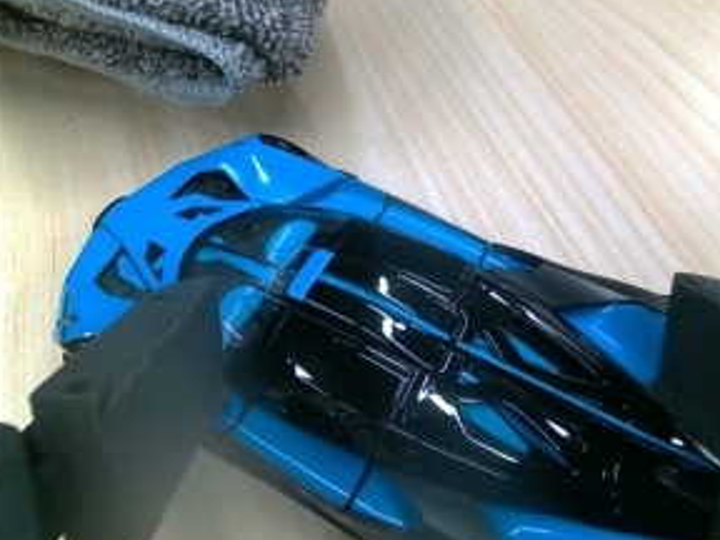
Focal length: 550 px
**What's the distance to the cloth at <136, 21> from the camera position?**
I'd say 12.1 centimeters.

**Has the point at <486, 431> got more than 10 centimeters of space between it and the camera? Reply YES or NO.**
NO

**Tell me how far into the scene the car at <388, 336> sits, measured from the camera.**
Maybe 8.6 centimeters.

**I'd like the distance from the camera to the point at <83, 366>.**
I'd estimate 6.3 centimeters.

